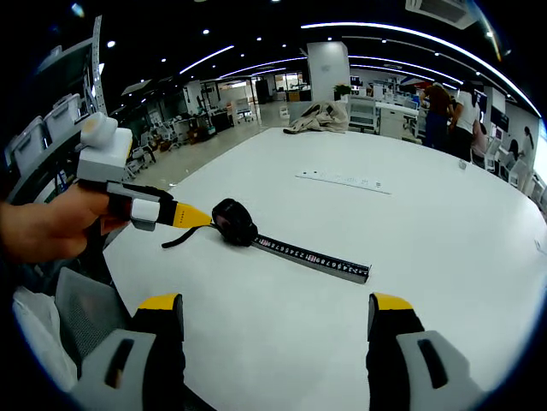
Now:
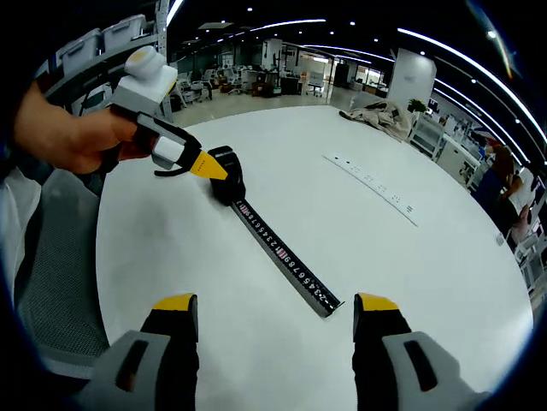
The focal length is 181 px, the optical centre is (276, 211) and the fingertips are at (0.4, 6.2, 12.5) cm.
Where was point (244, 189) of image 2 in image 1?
[256, 227]
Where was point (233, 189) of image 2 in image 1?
[249, 231]
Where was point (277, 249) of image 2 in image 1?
[307, 257]
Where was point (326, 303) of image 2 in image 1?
[360, 272]
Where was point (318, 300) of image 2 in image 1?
[354, 273]
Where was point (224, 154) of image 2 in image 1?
[230, 206]
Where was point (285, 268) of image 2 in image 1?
[321, 266]
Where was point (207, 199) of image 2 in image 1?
[226, 248]
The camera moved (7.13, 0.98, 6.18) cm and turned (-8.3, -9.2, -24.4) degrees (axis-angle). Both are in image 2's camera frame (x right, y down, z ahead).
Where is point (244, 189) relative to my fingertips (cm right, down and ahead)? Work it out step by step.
Same point in image 1: (256, 227)
Lens distortion: small
Corrected for the turn = (256, 227) rotated by (8.3, 9.2, 24.4) degrees = (285, 198)
Disparity in x = 285 - 244 = 41 px
Pixels from centre = 285 - 276 = 9 px
Depth = (focal length * move right - pixels from centre * move ahead) / disparity = (181 * 7.13 - 9 * 6.18) / 41 = (1290.53 - 55.62) / 41 = 1234.91 / 41 = 30.1 cm
Right of the camera = (x - centre x) * depth / focal length = (244 - 276) * 30.1 / 181 = -5.3 cm
Down from the camera = (y - centre y) * depth / focal length = (189 - 211) * 30.1 / 181 = -3.7 cm
From the fingertips = (right, down, depth) - fingertips = (-5.3, -3.7, 30.1) - (0.4, 6.2, 12.5) = (-5.7, -9.9, 17.6) cm
If I closed now, would that point be between the fingertips? no
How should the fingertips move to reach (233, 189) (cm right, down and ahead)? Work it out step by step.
Same point in image 1: (249, 231)
Lens distortion: small
Corrected for the turn = (249, 231) rotated by (8.3, 9.2, 24.4) degrees = (277, 199)
Disparity in x = 277 - 233 = 44 px
Pixels from centre = 277 - 276 = 1 px
Depth = (focal length * move right - pixels from centre * move ahead) / disparity = (181 * 7.13 - 1 * 6.18) / 44 = (1290.53 - 6.18) / 44 = 1284.35 / 44 = 29.2 cm
Right of the camera: about -7.1 cm
Down from the camera: about -3.6 cm
From the fingertips = (right, down, depth) - fingertips = (-7.1, -3.6, 29.2) - (0.4, 6.2, 12.5) = (-7.5, -9.8, 16.7) cm
If I closed now, would that point be between the fingertips? no
